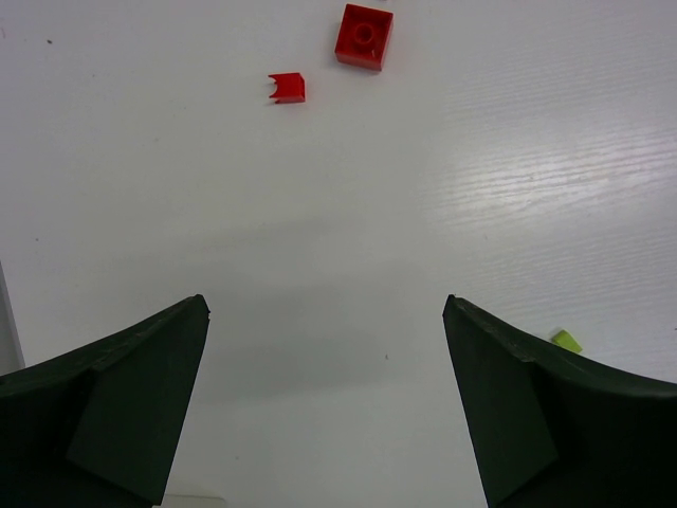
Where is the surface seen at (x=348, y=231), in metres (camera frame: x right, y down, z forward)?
(0.004, -0.017, 0.301)

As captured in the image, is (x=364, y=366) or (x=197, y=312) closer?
(x=197, y=312)

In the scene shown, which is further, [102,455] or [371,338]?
[371,338]

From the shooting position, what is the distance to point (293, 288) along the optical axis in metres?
0.31

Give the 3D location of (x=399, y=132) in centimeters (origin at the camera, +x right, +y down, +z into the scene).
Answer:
(4.0, -8.5, 29.1)

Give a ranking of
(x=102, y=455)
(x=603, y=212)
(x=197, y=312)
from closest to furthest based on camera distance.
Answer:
(x=102, y=455)
(x=197, y=312)
(x=603, y=212)

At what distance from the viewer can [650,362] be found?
28.1 cm

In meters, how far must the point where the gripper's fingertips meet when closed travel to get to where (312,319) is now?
0.16

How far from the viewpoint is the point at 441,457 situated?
1.002 feet

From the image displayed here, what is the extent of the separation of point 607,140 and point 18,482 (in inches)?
12.93

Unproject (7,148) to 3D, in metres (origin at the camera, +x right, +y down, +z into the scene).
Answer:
(-0.271, -0.086, 0.332)

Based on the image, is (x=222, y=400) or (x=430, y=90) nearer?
(x=430, y=90)

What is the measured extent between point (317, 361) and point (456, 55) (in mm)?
239

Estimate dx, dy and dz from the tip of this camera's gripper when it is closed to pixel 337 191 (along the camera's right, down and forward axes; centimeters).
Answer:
(0.3, -6.4, 15.1)

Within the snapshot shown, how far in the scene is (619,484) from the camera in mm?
61

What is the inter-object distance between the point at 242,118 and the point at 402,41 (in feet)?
0.41

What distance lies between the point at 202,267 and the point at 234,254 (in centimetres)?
2.8

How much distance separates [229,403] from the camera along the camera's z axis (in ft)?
1.06

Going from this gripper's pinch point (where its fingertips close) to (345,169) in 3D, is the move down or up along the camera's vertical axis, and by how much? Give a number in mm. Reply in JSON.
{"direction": "up", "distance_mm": 79}

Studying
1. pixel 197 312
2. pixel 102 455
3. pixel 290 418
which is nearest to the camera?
pixel 102 455

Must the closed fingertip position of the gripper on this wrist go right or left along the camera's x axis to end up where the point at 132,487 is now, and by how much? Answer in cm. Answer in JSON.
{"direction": "left", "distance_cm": 4.3}

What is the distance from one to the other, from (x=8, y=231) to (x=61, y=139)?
0.296 feet

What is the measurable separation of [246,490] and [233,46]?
0.34 m

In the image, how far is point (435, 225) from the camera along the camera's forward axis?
293mm

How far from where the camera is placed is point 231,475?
0.33 meters

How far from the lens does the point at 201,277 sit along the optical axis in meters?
0.32

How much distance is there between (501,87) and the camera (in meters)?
0.28
